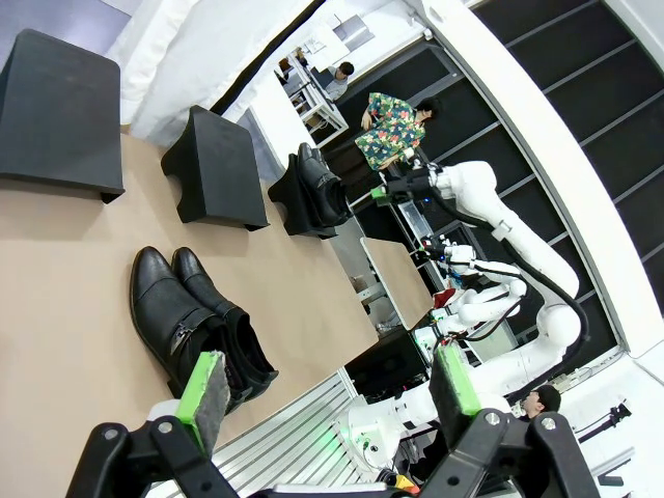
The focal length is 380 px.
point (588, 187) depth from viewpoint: 3470 mm
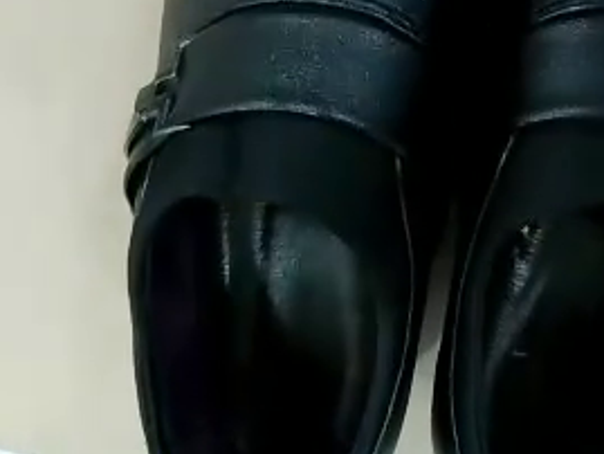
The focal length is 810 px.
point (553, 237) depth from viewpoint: 150 mm
